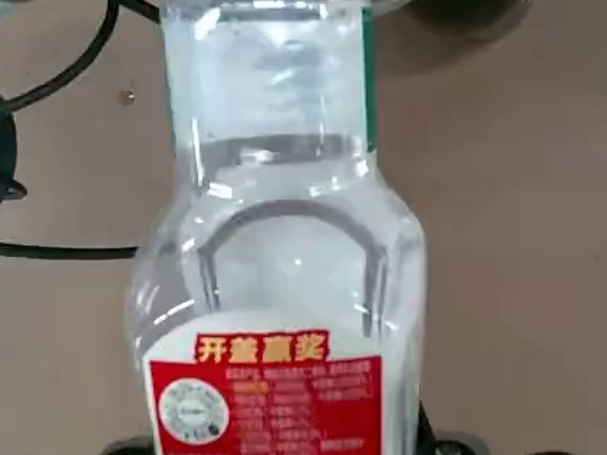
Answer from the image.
What depth does the camera see the point at (x=335, y=398) at, in metres? Roughly is fine. Answer in a sentence.
Answer:
It's about 0.10 m away.
Is it the case that the point at (x=490, y=75) is closer to the camera than the point at (x=302, y=79)?
Answer:
nope
In this picture, how far from the camera is the point at (x=240, y=99), in metres? Roughly is fine. Answer in a sentence.
Answer:
It's about 0.10 m away.
Give me the depth of the point at (x=104, y=122). (in metres) Roughly is fine. Answer in a sentence.
Answer:
The depth is 0.65 m.
between the point at (x=93, y=81) and the point at (x=586, y=61) which is further from camera
Answer in a sentence.
Answer:
The point at (x=93, y=81) is deeper.
Estimate how far the point at (x=490, y=75) lies from the point at (x=302, y=79) in the physical scene. (in metres) Roughly is fine. Tell me briefly.
Answer:
Straight line: 0.41 m.
